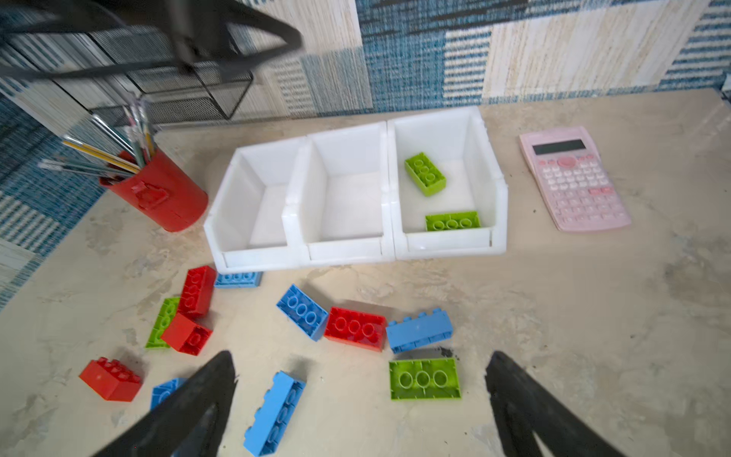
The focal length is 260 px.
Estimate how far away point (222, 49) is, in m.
0.196
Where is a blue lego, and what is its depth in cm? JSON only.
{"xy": [262, 437], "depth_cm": 23.5}
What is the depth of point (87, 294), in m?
0.425
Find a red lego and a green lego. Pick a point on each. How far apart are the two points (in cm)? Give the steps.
Red lego: at (107, 376), depth ≈ 30.2 cm
Green lego: at (425, 378), depth ≈ 24.5 cm
Offset across the image ≈ 36.1 cm
Depth offset = 30.2 - 24.5 = 5.7 cm
Distance = sqrt(offset across the image^2 + depth offset^2) = sqrt(36.1^2 + 5.7^2) = 36.5 cm
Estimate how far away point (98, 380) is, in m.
0.301
